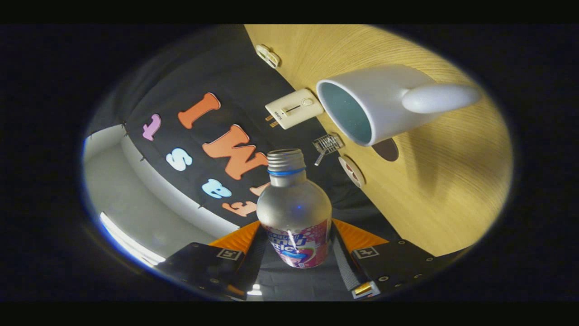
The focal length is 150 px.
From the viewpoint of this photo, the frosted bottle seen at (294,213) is 101 millimetres away.
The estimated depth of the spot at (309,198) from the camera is 106 millimetres.
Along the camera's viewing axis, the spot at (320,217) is 106 millimetres out.
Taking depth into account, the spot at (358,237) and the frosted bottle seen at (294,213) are 56 millimetres apart.
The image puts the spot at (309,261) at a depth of 119 millimetres.
